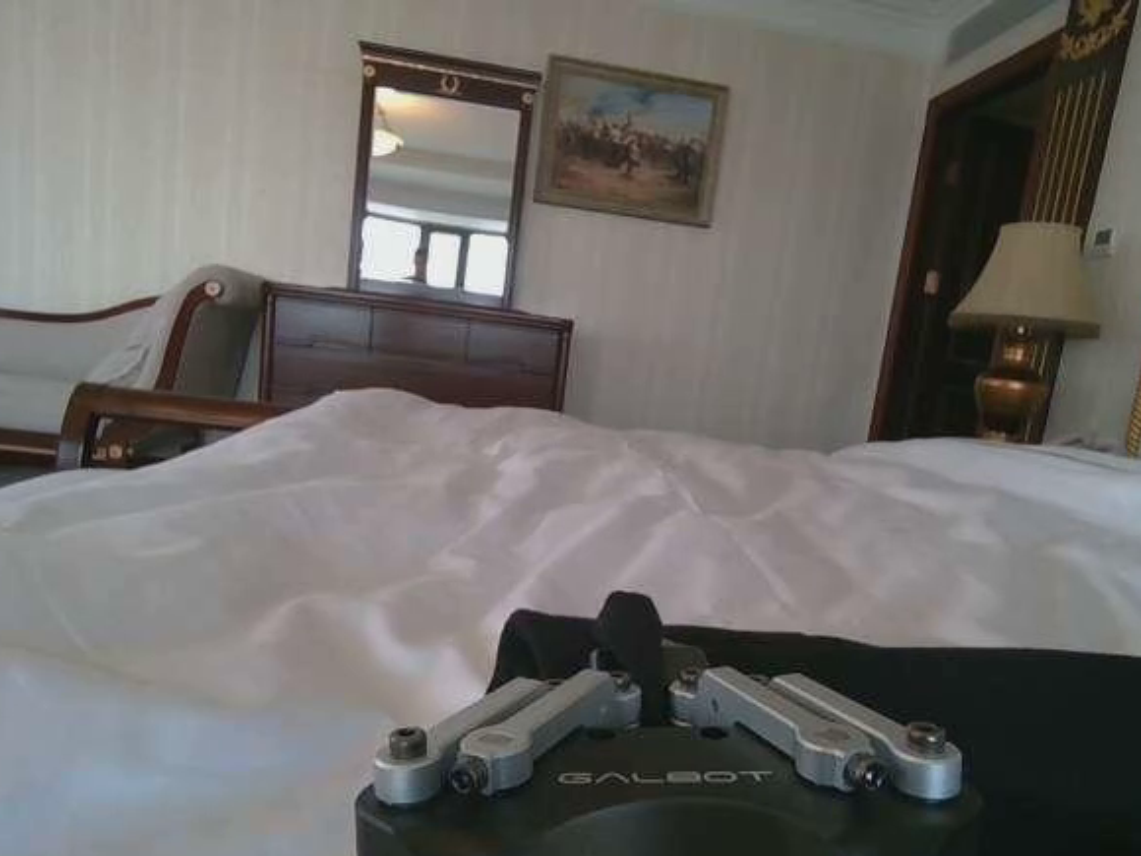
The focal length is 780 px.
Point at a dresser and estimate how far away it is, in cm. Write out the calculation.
Position in the image: (331, 339)
Endpoints: (265, 343), (564, 372)
Size in pixels = sqrt((564 - 265)^2 + (372 - 343)^2) = 300 px
Actual size ≈ 113.2 cm
Distance = focal length * actual size / size in pixels = 780 * 113.2 / 300 = 294.3 cm
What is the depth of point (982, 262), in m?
3.401
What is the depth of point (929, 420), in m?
3.609
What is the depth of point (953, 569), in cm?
63.0
